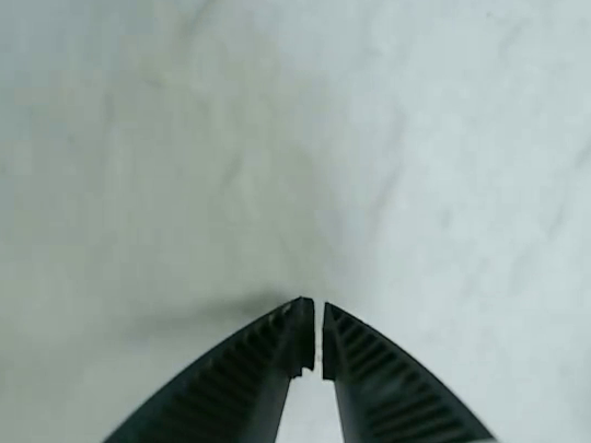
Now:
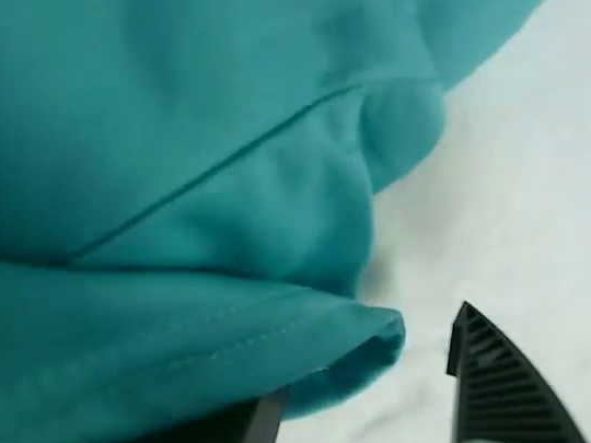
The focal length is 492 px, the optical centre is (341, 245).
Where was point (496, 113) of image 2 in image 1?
out of view
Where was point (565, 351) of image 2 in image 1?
out of view
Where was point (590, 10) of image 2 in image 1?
out of view
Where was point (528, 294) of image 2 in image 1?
out of view
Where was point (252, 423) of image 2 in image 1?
on the gripper
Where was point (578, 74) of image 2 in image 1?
out of view
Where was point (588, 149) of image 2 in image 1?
out of view
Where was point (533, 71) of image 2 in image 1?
out of view
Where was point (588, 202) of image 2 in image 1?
out of view
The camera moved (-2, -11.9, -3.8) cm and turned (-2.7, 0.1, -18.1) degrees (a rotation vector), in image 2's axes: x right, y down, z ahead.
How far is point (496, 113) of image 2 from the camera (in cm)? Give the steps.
Match in image 1: out of view, so can't triangulate
Depth ≈ 13.4 cm
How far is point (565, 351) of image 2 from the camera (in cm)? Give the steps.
Match in image 1: out of view, so can't triangulate
Depth ≈ 15.5 cm
